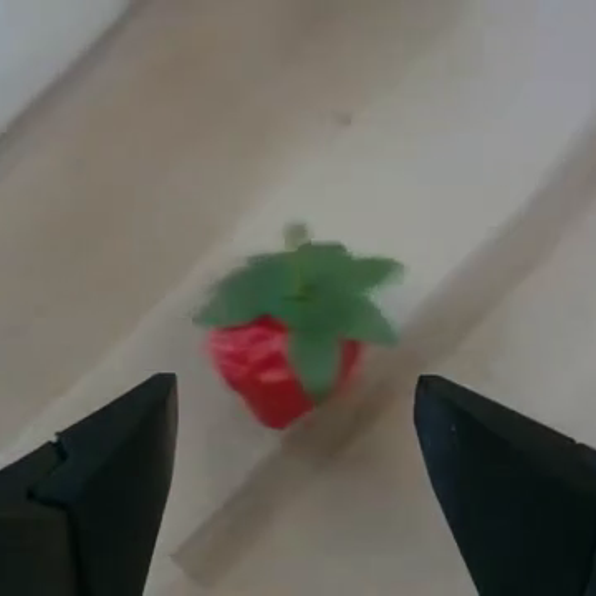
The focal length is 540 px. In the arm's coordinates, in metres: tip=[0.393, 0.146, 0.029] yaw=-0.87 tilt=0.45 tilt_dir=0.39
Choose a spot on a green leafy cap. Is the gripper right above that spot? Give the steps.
Green leafy cap: at (312, 302)
Spot straight below the gripper: (299, 396)
Gap right in the image ≈ 0.003 m
Gap up in the image ≈ 0.020 m
Image right, in the arm's axes = (cos(yaw), sin(yaw)) = (cos(-0.87), sin(-0.87)) = (0.645, -0.764)
Image up, in the arm's axes = (-sin(yaw), cos(yaw)) = (0.764, 0.645)
Move = gap right · image right + gap up · image up = 0.003 · (0.645, -0.764) + 0.020 · (0.764, 0.645) = (0.017, 0.011) m
Target = tip + move = (0.393, 0.146) + (0.017, 0.011) = (0.410, 0.157) m
Distance to move = √(0.017² + 0.011²) = 0.02025 m
Lined up (within 0.02 m)? 0.02025 ≥ 0.02, so no
